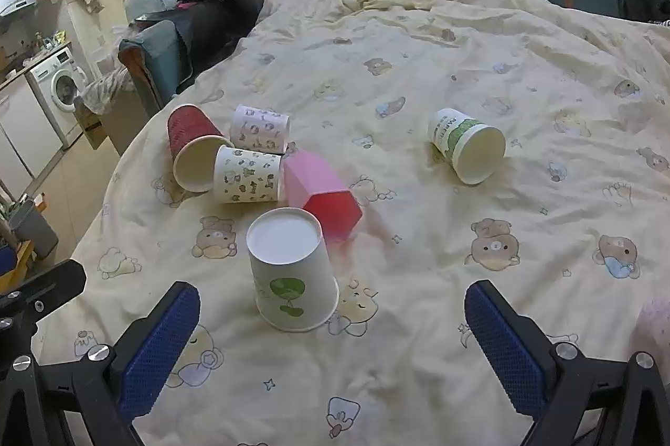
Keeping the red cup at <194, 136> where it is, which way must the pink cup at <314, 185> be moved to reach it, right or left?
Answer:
left
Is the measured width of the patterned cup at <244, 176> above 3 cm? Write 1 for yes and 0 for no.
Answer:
1
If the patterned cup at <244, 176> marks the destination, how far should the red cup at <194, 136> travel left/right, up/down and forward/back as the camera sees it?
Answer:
7.6 cm right, 5.3 cm down, 3.1 cm back
